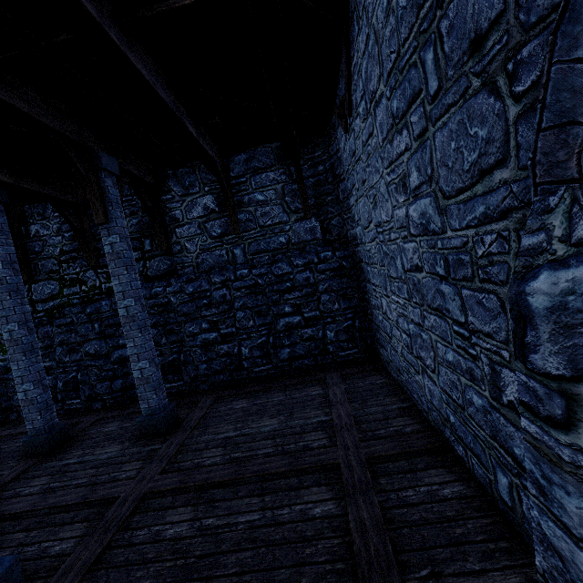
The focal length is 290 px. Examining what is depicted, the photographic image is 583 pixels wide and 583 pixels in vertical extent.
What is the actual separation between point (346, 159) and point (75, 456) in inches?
314

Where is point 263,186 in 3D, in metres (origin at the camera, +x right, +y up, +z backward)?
(-0.73, 2.77, -7.68)

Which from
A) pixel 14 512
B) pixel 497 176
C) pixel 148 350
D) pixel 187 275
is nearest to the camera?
pixel 497 176

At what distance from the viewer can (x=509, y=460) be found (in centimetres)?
236

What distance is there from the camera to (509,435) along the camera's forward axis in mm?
2283

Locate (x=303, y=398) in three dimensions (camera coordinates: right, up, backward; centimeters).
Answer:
(25, -217, -591)

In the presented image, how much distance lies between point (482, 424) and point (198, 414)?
17.1 feet

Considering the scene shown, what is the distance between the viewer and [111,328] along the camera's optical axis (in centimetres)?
789

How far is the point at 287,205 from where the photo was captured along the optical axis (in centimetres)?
768

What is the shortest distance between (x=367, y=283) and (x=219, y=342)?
4050 mm

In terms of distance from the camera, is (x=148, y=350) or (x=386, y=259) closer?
(x=386, y=259)

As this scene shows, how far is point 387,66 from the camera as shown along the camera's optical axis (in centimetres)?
318

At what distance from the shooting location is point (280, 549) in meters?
2.72

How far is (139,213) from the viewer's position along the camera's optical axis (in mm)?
8047

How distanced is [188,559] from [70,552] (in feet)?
4.96

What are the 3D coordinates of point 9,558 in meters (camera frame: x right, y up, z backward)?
(-2.68, -2.54, -2.77)

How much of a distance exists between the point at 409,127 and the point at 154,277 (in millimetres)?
7336

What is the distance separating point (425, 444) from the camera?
12.1ft

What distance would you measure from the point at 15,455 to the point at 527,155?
364 inches

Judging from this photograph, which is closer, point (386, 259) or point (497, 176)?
point (497, 176)

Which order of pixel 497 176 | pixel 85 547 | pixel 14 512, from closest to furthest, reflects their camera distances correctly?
pixel 497 176, pixel 85 547, pixel 14 512

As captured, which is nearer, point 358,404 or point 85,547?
point 85,547

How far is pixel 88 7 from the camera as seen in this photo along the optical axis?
2885 millimetres
